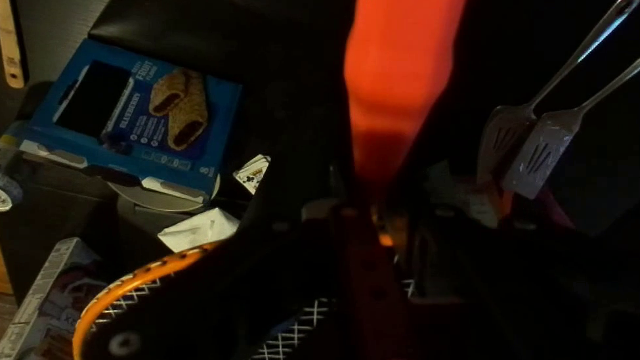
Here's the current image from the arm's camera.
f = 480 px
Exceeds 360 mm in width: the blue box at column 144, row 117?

No

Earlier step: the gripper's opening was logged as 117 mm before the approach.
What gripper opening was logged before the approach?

117 mm

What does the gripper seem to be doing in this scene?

It seems to be reaching into a dark, cluttered area of household items, perhaps to pick something up.

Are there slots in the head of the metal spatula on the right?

Yes, the spatula's head has slots cut in it.

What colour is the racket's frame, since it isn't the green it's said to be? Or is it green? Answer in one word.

Orange

